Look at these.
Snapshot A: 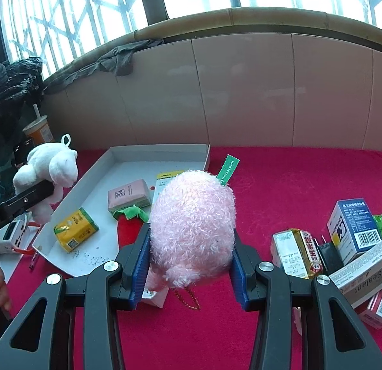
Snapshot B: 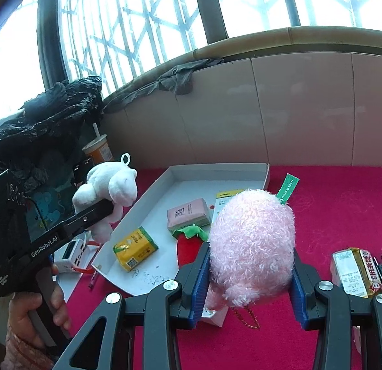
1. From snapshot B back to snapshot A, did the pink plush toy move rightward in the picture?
no
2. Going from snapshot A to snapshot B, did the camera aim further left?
yes
